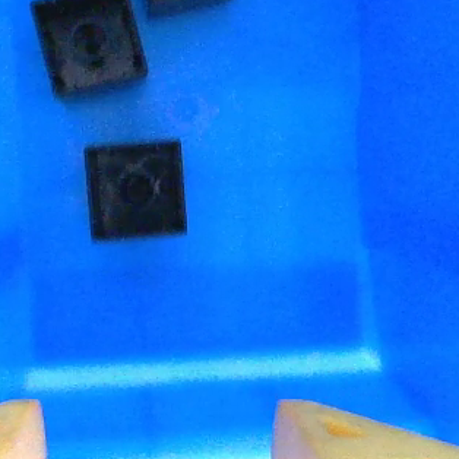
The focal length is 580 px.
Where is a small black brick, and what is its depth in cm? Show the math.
Pixel: (88, 29)
Endpoints: (43, 51), (137, 27)
Span in the image = sqrt((137 - 43)^2 + (51 - 27)^2) = 97 px
True span: about 3.2 cm
Depth = focal length * true span / span in the image = 580 * 3.2 / 97 = 19.1 cm
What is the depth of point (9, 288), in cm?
18.7
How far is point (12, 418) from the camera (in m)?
0.081
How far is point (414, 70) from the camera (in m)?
0.171
